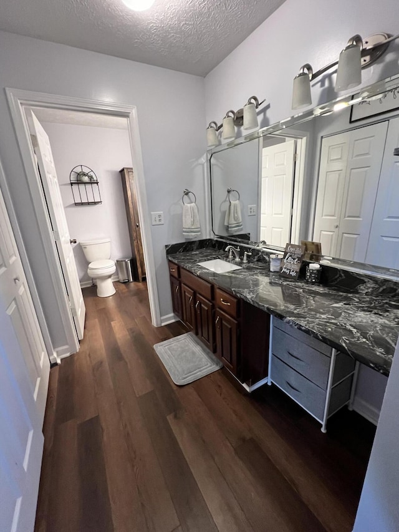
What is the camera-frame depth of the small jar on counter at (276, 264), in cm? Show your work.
Edge pixels: (275, 255), (275, 272)
Actual size parallel to the image plane ≈ 13.0 cm
Apparent size = 272 − 255 = 17 px
Focal length ≈ 220 px
Distance from the camera = focal length × actual size ÷ apparent size = 220 × 13.0 ÷ 17 = 168.2 cm
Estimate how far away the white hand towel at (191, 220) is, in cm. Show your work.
Edge pixels: (188, 203), (192, 238)
Actual size parallel to the image plane ≈ 37.0 cm
Apparent size = √((192 − 188)² + (238 − 203)²) = 35 px
Distance from the camera = focal length × actual size ÷ apparent size = 220 × 37.0 ÷ 35 = 232.6 cm
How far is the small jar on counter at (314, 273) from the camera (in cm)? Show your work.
Edge pixels: (313, 262), (313, 283)
Actual size parallel to the image plane ≈ 13.6 cm
Apparent size = 283 − 262 = 21 px
Distance from the camera = focal length × actual size ÷ apparent size = 220 × 13.6 ÷ 21 = 142.5 cm
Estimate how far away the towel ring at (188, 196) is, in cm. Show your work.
Edge pixels: (186, 188), (186, 203)
Actual size parallel to the image plane ≈ 15.5 cm
Apparent size = 203 − 188 = 15 px
Distance from the camera = focal length × actual size ÷ apparent size = 220 × 15.5 ÷ 15 = 227.3 cm
